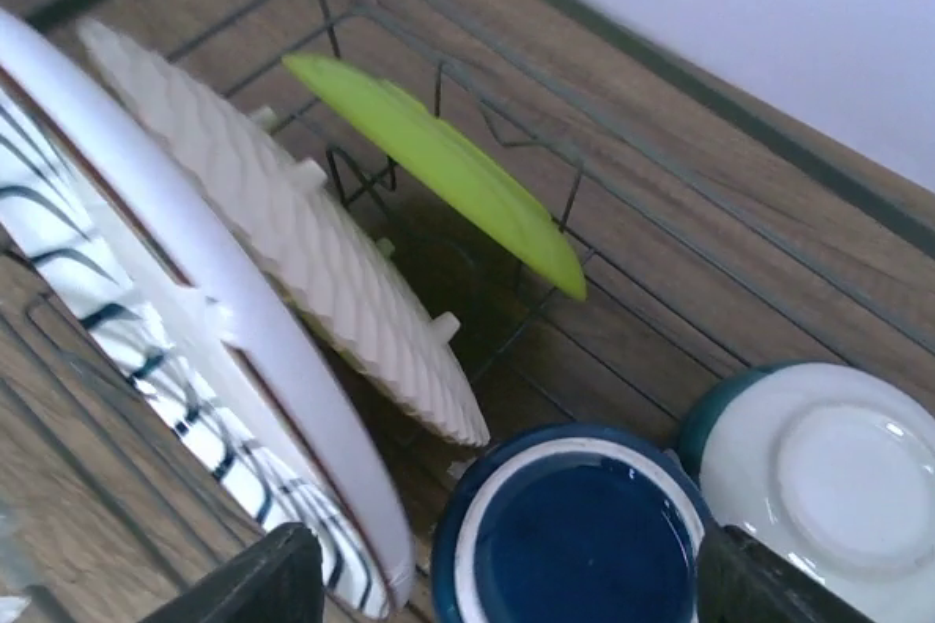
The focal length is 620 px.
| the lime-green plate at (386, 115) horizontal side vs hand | Left |
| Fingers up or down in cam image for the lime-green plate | Up |
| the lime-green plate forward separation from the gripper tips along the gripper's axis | 5.2 inches |
